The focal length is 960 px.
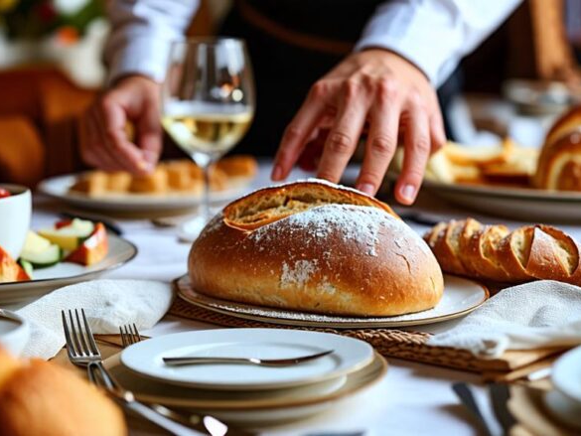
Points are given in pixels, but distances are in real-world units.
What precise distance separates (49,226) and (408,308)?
2.82 ft

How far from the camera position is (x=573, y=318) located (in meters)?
1.00

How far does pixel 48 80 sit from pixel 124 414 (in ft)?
12.7

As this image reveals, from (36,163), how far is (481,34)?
208 centimetres

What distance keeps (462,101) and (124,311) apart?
4.65 meters

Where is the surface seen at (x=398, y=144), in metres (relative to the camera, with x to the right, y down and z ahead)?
(0.20, -0.14, 1.82)

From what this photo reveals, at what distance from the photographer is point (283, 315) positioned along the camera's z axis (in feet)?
3.44

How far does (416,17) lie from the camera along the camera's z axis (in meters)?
1.85

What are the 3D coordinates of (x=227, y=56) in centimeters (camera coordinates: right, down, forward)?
(-12, -30, 180)

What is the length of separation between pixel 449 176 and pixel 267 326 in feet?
3.22

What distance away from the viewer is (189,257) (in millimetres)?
1201

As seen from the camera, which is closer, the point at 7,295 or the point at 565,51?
the point at 7,295

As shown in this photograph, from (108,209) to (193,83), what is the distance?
0.33 metres

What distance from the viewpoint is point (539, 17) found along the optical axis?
235 inches

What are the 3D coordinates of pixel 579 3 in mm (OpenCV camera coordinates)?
(2381, -1768, 7951)

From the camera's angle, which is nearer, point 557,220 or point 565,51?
point 557,220

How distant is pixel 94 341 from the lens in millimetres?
1011

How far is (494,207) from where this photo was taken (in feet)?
5.89

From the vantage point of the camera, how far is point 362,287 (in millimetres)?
1038

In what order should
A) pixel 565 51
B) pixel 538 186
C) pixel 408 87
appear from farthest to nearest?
1. pixel 565 51
2. pixel 538 186
3. pixel 408 87

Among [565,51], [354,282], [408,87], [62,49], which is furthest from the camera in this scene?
[565,51]

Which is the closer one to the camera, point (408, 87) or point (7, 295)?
point (7, 295)

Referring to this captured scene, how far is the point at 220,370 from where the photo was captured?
819 mm
